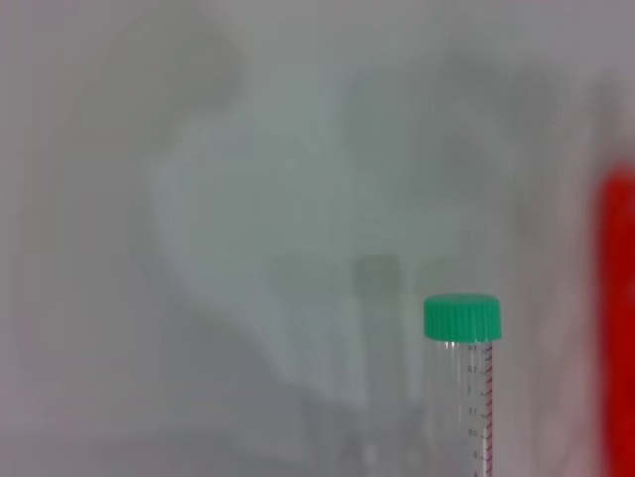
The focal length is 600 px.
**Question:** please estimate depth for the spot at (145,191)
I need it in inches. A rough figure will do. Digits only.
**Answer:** 7

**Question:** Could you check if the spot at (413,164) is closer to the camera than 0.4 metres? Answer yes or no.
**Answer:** Yes

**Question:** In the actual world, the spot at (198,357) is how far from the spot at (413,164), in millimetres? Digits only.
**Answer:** 100

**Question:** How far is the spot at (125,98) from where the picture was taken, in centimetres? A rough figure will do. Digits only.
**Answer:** 18

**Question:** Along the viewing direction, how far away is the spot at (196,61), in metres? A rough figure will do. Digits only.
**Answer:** 0.18

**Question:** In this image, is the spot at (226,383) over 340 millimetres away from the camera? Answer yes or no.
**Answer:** No

